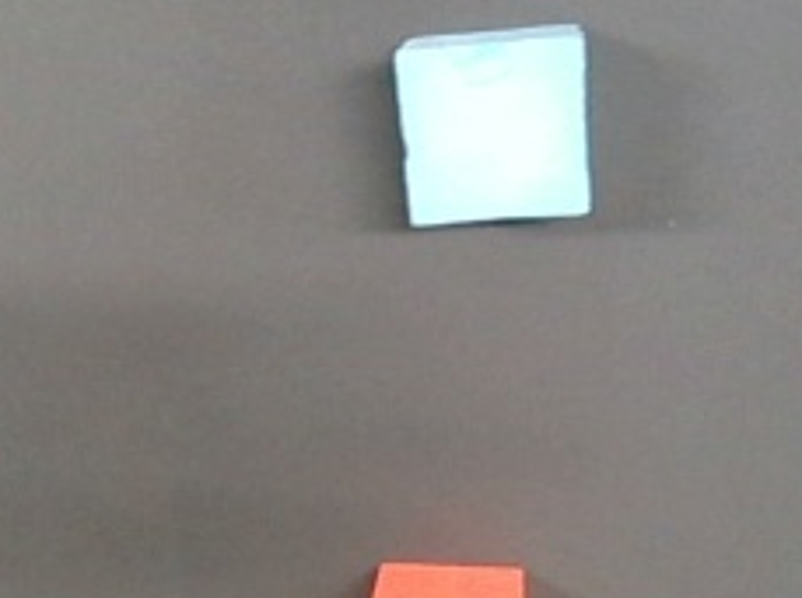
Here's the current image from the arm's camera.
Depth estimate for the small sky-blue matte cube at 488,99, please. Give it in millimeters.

447 mm

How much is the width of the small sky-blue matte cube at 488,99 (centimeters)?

6.0 cm

